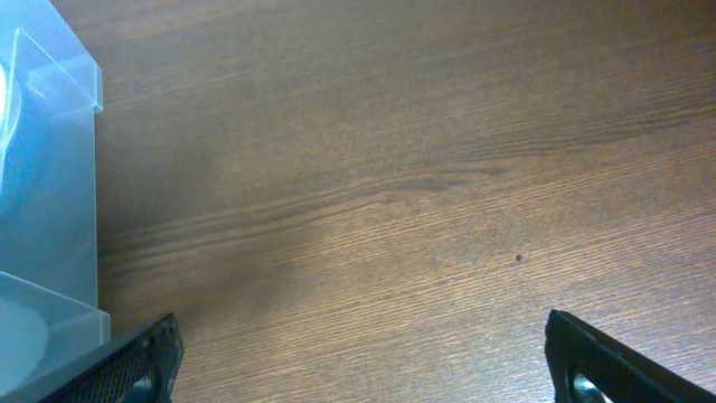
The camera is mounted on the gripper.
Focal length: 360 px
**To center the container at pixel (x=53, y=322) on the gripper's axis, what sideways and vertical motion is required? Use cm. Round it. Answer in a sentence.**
Aligning the claw with the container at pixel (x=53, y=322) in the tool frame takes 20 cm to the left and 10 cm down.

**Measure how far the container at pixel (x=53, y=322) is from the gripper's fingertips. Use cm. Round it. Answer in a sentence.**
Right now, the container at pixel (x=53, y=322) is 24 cm from the gripper tips.

